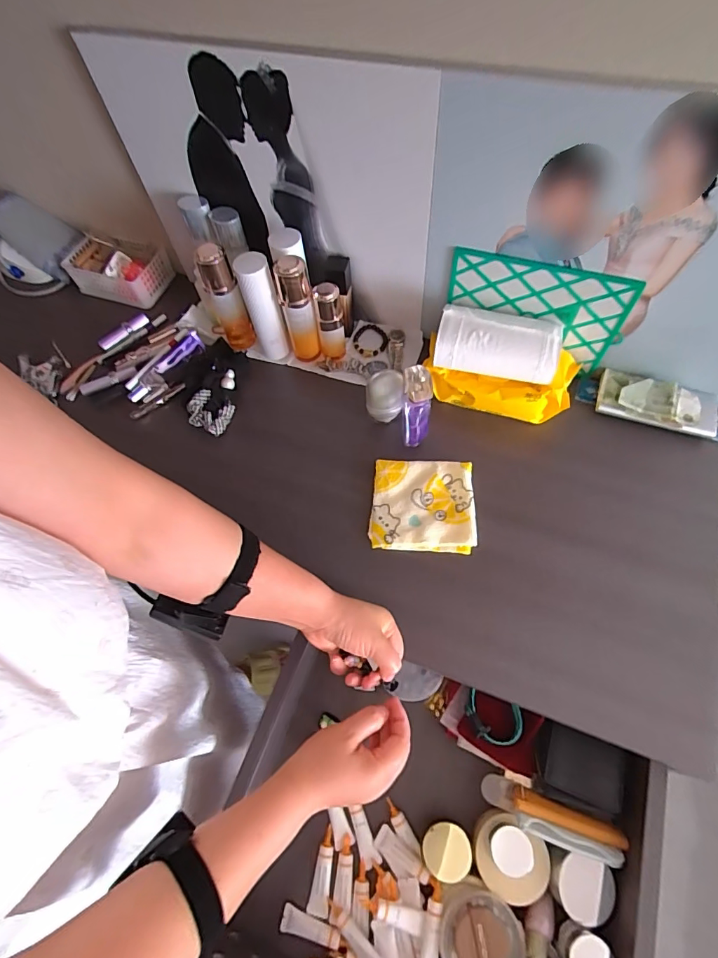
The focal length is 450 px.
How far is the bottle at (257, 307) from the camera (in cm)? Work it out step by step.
Opposite edges: (245, 252), (283, 362)
Actual span ≈ 17.0 cm
Span in the image = √((283 − 245)² + (362 − 252)²) = 116 px
Distance from the camera = focal length × actual span / span in the image = 450 × 17.0 / 116 = 65.9 cm
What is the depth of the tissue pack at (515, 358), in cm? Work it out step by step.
Opposite edges: (430, 339), (577, 374)
Actual span ≈ 20.5 cm
Span in the image = √((577 − 430)² + (374 − 339)²) = 151 px
Distance from the camera = focal length × actual span / span in the image = 450 × 20.5 / 151 = 61.1 cm
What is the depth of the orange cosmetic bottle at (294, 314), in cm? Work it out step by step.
Opposite edges: (287, 255), (308, 361)
Actual span ≈ 15.5 cm
Span in the image = √((308 − 287)² + (361 − 255)²) = 108 px
Distance from the camera = focal length × actual span / span in the image = 450 × 15.5 / 108 = 64.6 cm
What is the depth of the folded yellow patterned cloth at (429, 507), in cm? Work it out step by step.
Opposite edges: (370, 512), (475, 512)
Actual span ≈ 13.5 cm
Span in the image = 475 − 370 = 105 px
Distance from the camera = focal length × actual span / span in the image = 450 × 13.5 / 105 = 57.9 cm
